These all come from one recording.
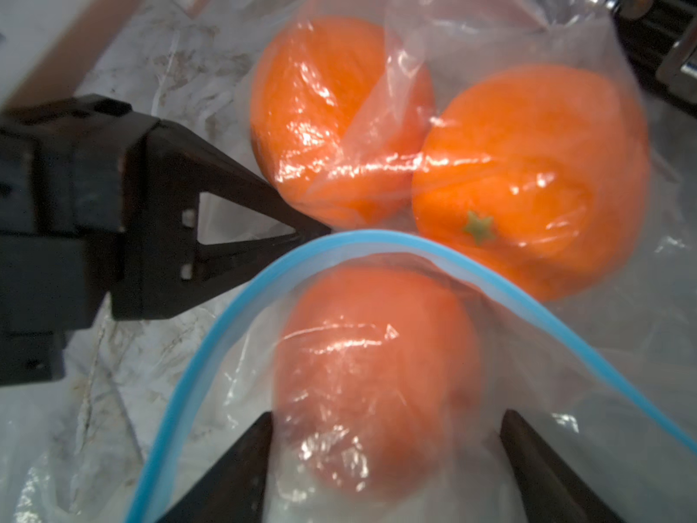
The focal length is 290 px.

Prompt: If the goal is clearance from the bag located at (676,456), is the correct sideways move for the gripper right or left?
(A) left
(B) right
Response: (A) left

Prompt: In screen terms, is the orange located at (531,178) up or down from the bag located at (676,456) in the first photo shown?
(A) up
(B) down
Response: (A) up

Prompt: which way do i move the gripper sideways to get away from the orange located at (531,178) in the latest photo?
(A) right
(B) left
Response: (B) left

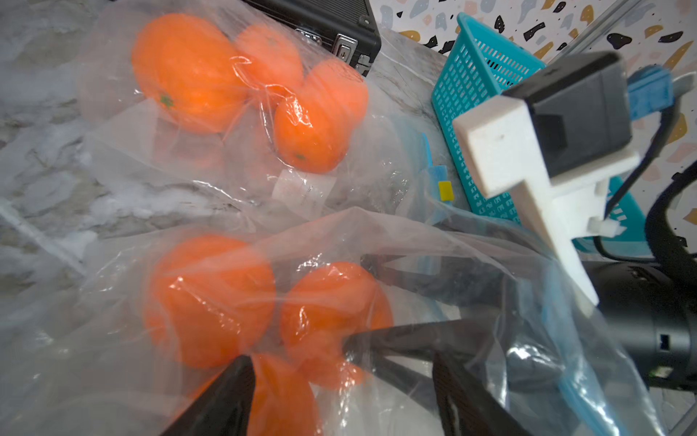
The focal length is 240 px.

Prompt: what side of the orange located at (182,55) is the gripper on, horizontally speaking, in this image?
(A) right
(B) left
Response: (A) right

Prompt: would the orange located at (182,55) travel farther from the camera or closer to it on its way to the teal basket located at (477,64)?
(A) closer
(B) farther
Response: (B) farther

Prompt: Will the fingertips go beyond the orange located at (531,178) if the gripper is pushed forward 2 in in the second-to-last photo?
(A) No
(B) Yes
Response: (B) Yes

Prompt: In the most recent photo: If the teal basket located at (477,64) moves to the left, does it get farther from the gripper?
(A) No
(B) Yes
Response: (A) No

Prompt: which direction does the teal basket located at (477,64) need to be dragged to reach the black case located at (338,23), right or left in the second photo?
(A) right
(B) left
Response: (B) left

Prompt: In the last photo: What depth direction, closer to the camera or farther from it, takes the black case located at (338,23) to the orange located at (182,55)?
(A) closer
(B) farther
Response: (A) closer

